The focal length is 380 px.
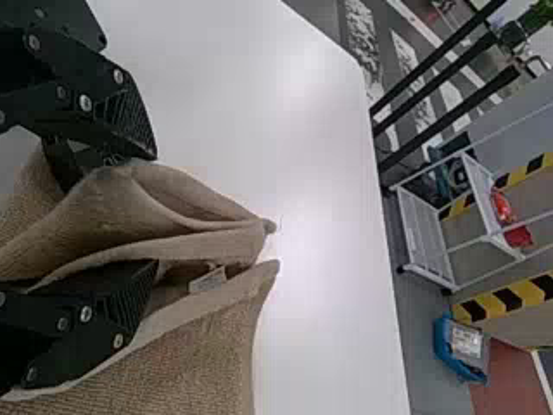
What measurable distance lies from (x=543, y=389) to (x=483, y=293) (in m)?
0.975

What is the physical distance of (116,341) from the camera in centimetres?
16.1

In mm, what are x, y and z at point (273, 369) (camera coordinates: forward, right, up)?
(301, -2, -130)

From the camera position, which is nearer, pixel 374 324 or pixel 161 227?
pixel 161 227

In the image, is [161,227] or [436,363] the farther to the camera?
[436,363]

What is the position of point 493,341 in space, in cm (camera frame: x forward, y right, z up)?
(220.7, 130.9, -80.9)

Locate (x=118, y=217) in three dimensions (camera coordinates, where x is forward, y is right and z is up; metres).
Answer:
(0.226, -0.094, -0.006)

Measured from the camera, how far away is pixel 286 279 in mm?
354

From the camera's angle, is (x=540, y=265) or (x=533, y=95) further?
(x=533, y=95)

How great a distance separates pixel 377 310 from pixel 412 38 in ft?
15.257

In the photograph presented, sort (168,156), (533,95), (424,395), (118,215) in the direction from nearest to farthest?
(118,215) < (168,156) < (424,395) < (533,95)

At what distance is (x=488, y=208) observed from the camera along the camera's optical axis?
1.750 m

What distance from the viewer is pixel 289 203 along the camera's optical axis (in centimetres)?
40.9

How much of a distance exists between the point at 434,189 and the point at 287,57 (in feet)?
7.477

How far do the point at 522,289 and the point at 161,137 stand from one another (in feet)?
6.493

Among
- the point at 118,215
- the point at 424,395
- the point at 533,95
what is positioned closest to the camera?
the point at 118,215

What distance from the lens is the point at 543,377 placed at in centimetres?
234.7

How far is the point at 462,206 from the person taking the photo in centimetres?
222.2

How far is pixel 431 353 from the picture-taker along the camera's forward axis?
1771 millimetres

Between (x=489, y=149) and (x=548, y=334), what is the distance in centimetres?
112.2

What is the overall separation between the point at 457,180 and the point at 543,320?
3.056 feet

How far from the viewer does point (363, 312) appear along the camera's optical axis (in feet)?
1.279

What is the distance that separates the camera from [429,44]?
4.728 metres
